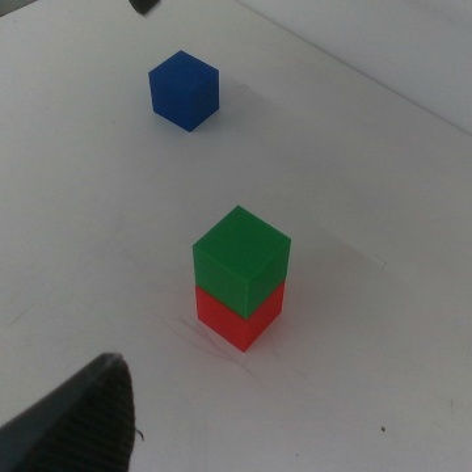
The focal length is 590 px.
The blue cube at x=182, y=79 is staying where it is; to get the green cube at x=240, y=253 there, must it go farther from the camera or closer to it?
farther
Which way in the image, up or down, should the robot move the green cube at x=240, y=253 to put it at the blue cube at x=182, y=79?
up
is the blue cube at x=182, y=79 too wide for a gripper opening of 0.14m? (yes/no)
no
